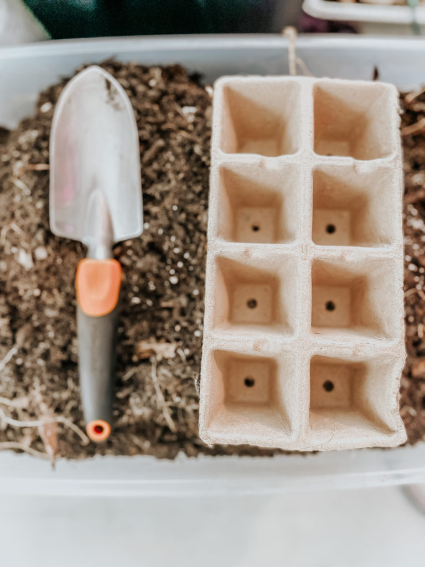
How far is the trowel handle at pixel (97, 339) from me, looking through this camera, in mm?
452 mm
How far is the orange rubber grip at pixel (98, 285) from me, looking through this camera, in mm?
446 mm
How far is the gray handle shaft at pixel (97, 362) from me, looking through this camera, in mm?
454 mm
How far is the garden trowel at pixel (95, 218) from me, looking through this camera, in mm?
469 mm
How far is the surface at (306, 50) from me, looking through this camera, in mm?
499 mm
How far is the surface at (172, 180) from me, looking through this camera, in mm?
479 mm
